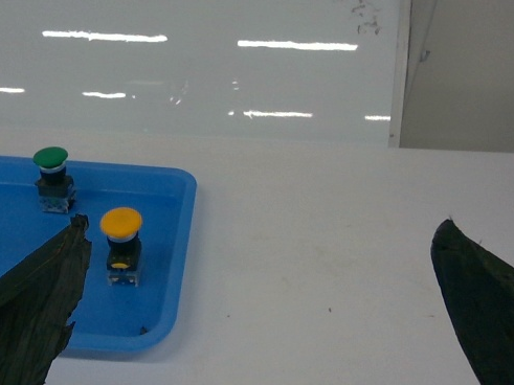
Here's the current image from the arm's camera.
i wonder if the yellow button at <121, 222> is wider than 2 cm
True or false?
true
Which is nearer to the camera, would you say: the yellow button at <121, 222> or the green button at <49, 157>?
the yellow button
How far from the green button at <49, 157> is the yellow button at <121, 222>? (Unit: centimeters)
roughly 14.5 cm
